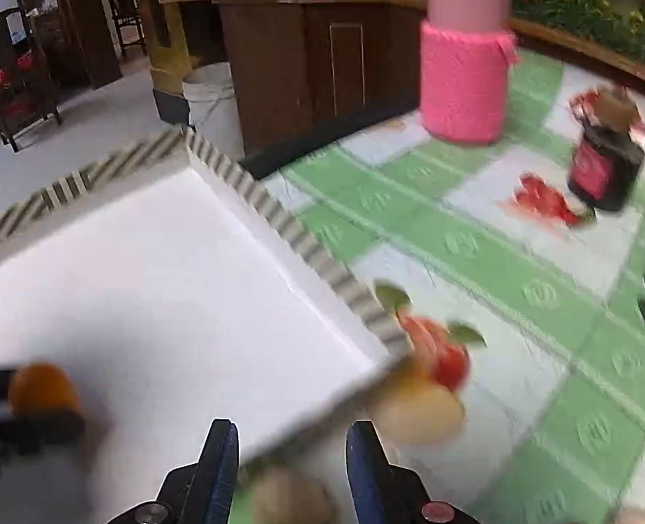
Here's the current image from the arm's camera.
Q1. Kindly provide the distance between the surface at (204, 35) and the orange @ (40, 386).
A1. About 2.044m.

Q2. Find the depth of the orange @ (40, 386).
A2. The orange @ (40, 386) sits about 0.146m away.

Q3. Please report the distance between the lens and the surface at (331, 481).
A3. Looks like 0.161m.

